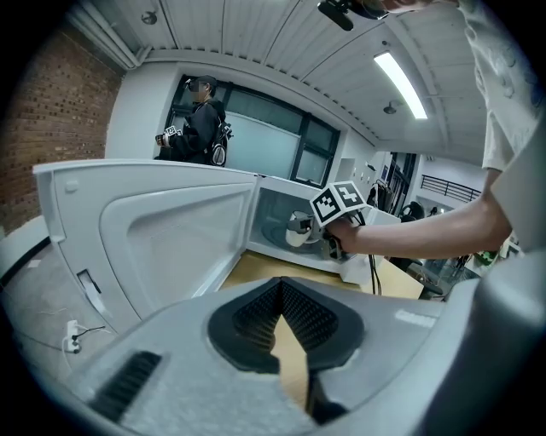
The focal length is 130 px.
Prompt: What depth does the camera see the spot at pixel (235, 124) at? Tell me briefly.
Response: 209.9 centimetres or so.

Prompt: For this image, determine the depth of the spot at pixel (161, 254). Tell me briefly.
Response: Around 9.9 centimetres.

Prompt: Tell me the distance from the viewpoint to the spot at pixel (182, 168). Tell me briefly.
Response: Around 9.4 centimetres.

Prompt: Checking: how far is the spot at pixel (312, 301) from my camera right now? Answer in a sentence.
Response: The spot at pixel (312, 301) sits about 7.0 centimetres away.

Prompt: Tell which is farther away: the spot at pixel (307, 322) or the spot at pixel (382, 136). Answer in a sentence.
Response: That would be the spot at pixel (382, 136).

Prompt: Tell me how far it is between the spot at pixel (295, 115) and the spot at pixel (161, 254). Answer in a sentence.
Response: That's roughly 327.6 centimetres.

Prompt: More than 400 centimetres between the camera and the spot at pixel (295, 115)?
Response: No

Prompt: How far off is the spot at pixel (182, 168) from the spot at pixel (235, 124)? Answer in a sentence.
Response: The distance is about 273.9 centimetres.

